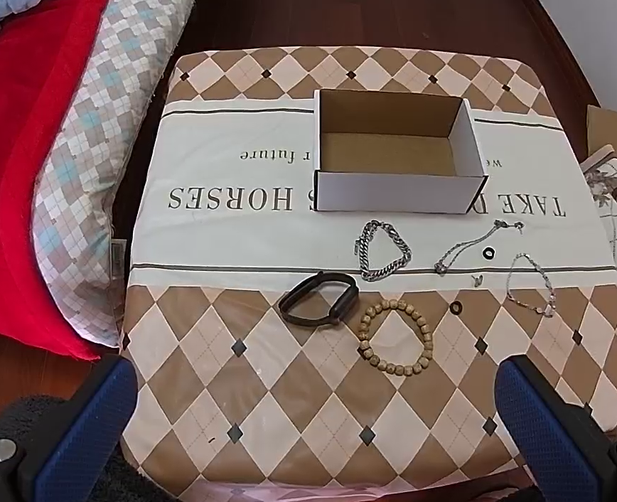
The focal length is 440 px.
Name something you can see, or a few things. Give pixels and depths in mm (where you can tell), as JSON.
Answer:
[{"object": "thin silver bracelet", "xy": [532, 284]}, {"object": "chunky silver chain bracelet", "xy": [383, 249]}, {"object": "wooden bead bracelet", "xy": [396, 338]}, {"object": "black band", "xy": [320, 301]}, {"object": "small table", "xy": [239, 387], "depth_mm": 392}, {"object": "empty cardboard box", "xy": [399, 148], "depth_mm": 519}]

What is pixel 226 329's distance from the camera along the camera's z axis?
1.367 feet

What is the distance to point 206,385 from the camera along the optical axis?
0.39m

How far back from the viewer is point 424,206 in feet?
1.52

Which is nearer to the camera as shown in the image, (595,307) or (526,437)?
(526,437)

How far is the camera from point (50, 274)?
1.562 feet

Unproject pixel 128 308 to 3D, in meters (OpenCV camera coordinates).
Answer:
(-0.188, 0.062, 0.426)

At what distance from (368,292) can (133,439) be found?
0.27 meters

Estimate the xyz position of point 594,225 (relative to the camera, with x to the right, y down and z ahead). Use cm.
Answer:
(36.8, -2.8, 47.5)

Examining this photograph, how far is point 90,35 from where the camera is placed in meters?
0.58

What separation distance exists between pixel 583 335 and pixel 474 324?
0.452 feet

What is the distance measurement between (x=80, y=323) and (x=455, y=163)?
1.773 feet

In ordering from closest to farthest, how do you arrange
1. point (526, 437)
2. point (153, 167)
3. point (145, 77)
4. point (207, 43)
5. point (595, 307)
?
point (526, 437)
point (595, 307)
point (153, 167)
point (145, 77)
point (207, 43)

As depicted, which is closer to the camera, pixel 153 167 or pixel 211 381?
pixel 211 381

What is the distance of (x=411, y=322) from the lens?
1.382 ft

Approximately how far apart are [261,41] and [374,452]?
127.4cm

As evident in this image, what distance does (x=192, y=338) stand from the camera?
0.41 meters

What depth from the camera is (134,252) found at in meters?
0.46
